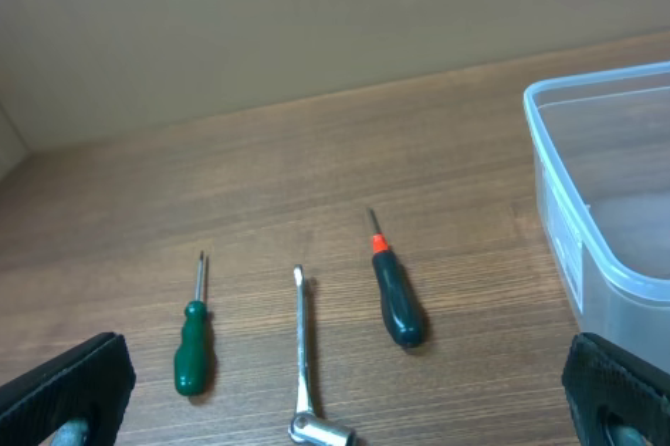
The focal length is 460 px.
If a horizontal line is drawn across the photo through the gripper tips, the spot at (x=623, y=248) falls above it.
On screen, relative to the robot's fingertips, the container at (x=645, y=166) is higher.
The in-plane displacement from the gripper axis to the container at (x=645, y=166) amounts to 20.9 cm right and 5.5 cm down.
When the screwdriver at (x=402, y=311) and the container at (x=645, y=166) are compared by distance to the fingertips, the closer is the screwdriver.
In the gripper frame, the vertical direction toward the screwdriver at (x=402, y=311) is down.
